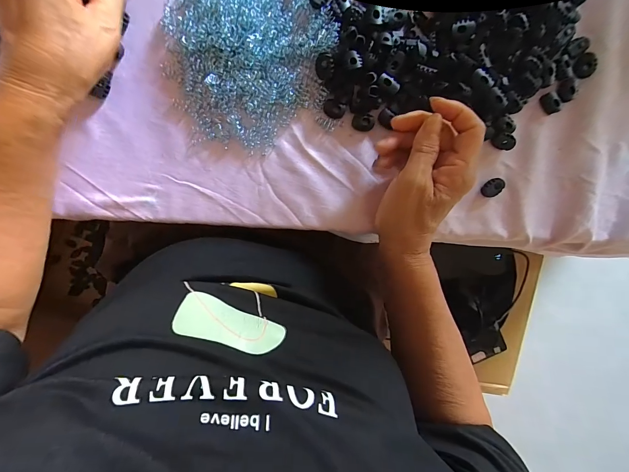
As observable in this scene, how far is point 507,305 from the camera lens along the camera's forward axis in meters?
0.578

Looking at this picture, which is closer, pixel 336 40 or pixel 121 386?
pixel 121 386

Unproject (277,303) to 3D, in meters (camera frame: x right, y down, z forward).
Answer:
(-0.032, 0.059, 0.265)

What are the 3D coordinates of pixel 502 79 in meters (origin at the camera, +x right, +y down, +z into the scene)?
(0.183, -0.152, 0.296)

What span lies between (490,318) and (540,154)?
32.0cm

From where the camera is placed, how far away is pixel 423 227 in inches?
10.20

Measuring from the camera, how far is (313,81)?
0.300 meters

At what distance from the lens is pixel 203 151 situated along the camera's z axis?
308 mm

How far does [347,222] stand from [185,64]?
0.218m

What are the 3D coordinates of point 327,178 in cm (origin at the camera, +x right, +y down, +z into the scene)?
(1.4, -6.0, 31.6)

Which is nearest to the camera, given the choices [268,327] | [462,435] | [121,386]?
[121,386]

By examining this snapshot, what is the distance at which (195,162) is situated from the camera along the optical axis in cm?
31.0

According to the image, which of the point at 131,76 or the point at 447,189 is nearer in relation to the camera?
the point at 447,189

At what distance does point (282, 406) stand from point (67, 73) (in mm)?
278

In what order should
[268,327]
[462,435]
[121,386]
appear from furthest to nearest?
[462,435]
[268,327]
[121,386]

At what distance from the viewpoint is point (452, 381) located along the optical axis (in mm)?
293

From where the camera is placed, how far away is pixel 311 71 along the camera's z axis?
298 millimetres

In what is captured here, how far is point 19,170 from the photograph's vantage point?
22.9 centimetres

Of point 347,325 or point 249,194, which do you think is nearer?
point 347,325

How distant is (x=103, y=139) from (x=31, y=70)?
0.305 ft

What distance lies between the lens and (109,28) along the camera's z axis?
0.243 meters

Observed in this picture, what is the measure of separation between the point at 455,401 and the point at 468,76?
0.308 m

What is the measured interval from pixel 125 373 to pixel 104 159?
0.746 feet
